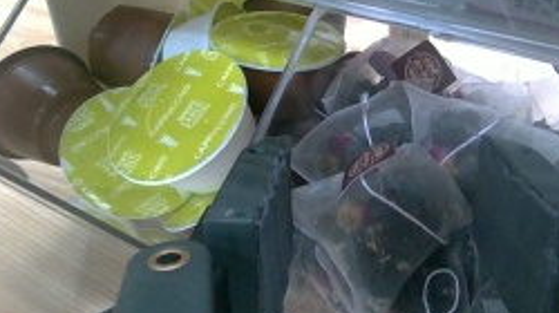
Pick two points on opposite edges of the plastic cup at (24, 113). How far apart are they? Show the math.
Physical size ≈ 4.9 cm
Endpoints: (1, 153), (63, 50)
Size in the image = √((63 - 1)² + (153 - 50)²) = 120 px
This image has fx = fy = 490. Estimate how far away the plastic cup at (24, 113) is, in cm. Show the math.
Depth = focal length × physical size / size in the image = 490 × 4.9 / 120 = 20.0 cm
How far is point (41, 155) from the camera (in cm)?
19.4
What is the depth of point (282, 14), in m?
0.201
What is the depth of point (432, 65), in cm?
18.8
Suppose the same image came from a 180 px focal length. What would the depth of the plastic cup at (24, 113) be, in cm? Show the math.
Depth = focal length × physical size / size in the image = 180 × 4.9 / 120 = 7.4 cm
